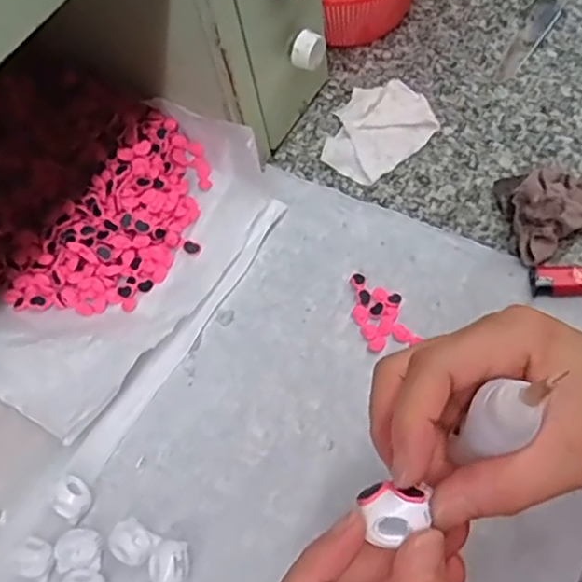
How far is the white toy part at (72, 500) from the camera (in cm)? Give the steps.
Edge pixels: (84, 481), (57, 515)
True size ≈ 2.5 cm
Size in the image = sqrt((84 - 57)^2 + (515 - 481)^2) = 43 px
Focal length ≈ 670 px
Depth = focal length * true size / size in the image = 670 * 2.5 / 43 = 39.0 cm
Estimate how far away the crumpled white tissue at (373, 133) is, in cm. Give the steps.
Edge pixels: (411, 89), (343, 176)
True size ≈ 8.4 cm
Size in the image = sqrt((411 - 343)^2 + (176 - 89)^2) = 110 px
Depth = focal length * true size / size in the image = 670 * 8.4 / 110 = 51.2 cm
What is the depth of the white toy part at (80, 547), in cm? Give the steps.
Edge pixels: (54, 550), (101, 550)
True size ≈ 2.7 cm
Size in the image = 101 - 54 = 47 px
Depth = focal length * true size / size in the image = 670 * 2.7 / 47 = 38.5 cm
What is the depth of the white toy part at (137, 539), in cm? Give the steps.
Edge pixels: (112, 529), (149, 556)
True size ≈ 2.6 cm
Size in the image = sqrt((149 - 112)^2 + (556 - 529)^2) = 46 px
Depth = focal length * true size / size in the image = 670 * 2.6 / 46 = 37.9 cm
